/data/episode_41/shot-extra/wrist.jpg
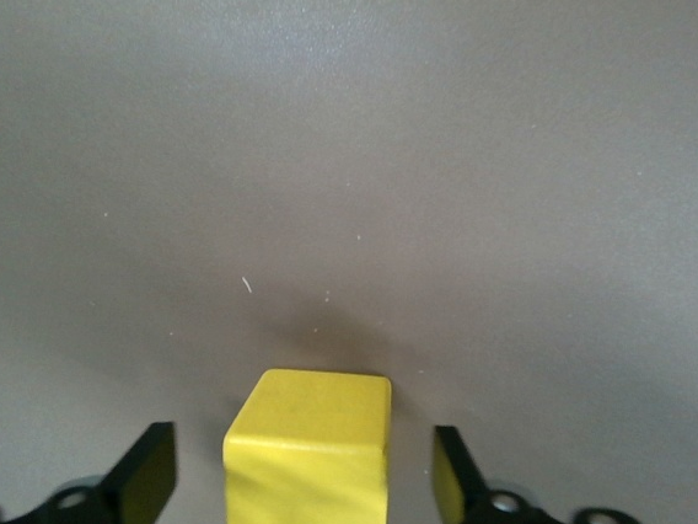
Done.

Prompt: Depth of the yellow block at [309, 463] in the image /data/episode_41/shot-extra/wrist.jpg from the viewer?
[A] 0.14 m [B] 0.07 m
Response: [A] 0.14 m

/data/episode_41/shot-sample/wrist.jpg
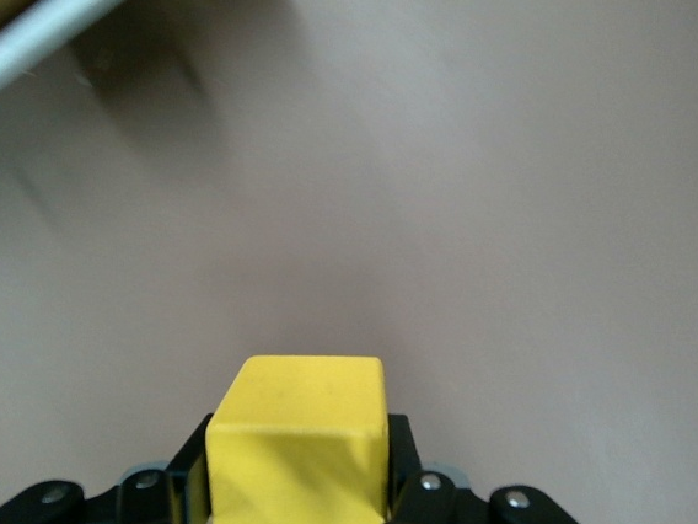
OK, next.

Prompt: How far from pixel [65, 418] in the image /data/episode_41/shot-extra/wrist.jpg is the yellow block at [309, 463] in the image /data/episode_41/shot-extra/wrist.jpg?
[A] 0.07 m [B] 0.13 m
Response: [B] 0.13 m

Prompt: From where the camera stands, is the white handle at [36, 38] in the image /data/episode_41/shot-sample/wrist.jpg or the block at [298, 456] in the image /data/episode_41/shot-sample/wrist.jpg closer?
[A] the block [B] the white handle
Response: [A] the block

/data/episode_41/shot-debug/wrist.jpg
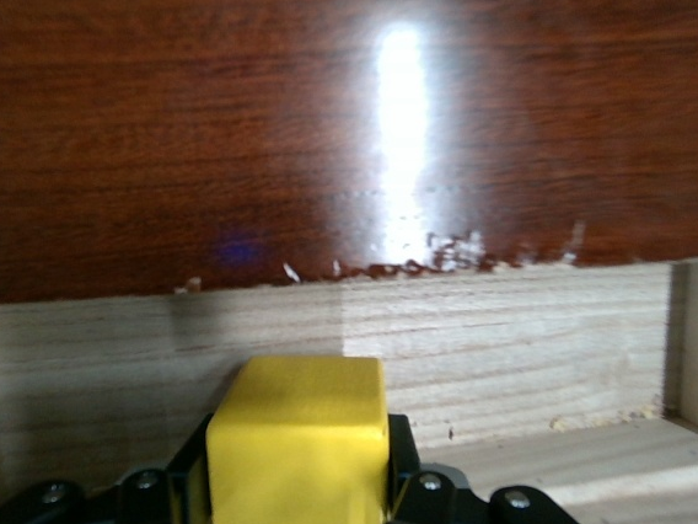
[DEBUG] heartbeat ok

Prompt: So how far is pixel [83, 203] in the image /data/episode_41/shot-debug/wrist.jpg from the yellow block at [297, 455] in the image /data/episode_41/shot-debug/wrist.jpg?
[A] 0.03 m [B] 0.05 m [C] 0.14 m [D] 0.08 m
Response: [D] 0.08 m

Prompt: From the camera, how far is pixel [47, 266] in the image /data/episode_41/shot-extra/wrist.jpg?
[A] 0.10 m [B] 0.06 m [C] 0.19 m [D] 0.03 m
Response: [C] 0.19 m

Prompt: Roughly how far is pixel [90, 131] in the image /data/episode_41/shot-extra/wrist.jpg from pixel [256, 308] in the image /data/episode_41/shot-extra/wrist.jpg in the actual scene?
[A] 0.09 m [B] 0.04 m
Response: [A] 0.09 m

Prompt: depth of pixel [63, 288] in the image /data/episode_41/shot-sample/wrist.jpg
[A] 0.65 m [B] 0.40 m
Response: [B] 0.40 m

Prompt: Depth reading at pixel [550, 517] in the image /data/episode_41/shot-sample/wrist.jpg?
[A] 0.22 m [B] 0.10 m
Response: [B] 0.10 m

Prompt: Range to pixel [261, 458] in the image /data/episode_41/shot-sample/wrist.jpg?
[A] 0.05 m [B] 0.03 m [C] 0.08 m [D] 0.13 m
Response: [D] 0.13 m

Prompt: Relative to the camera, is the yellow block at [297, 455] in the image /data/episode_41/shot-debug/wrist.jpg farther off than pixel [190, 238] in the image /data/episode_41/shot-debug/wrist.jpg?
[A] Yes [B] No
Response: [A] Yes

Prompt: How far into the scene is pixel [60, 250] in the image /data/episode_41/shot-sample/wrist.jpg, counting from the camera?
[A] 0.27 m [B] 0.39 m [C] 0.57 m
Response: [B] 0.39 m

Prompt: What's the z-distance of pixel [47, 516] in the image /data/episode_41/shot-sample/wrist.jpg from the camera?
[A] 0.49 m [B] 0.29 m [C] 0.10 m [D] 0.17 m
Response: [C] 0.10 m

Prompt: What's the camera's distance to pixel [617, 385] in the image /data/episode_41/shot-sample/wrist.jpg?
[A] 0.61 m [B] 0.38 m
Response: [B] 0.38 m

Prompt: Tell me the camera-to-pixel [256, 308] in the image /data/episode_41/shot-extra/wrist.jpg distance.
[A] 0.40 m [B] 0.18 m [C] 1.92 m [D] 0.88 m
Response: [B] 0.18 m

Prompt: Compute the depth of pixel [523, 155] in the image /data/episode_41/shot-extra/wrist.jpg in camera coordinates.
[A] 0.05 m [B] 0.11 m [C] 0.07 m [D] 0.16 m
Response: [D] 0.16 m

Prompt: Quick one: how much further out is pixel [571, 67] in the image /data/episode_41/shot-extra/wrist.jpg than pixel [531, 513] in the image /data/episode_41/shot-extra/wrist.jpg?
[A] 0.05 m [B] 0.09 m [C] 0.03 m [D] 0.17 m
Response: [A] 0.05 m

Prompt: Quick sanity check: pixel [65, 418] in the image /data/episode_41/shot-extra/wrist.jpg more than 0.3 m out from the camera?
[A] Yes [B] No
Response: [B] No

